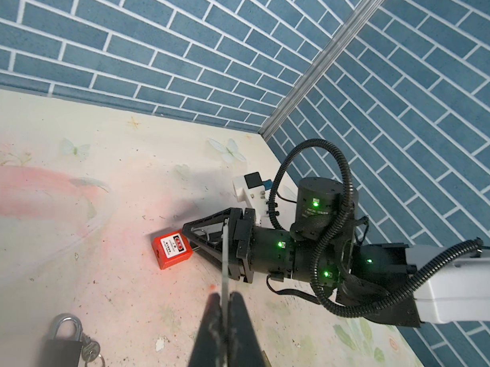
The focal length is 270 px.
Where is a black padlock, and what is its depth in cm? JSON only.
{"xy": [61, 351], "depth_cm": 24.8}
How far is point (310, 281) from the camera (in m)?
0.336
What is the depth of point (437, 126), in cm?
61.3
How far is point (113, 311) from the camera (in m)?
0.304
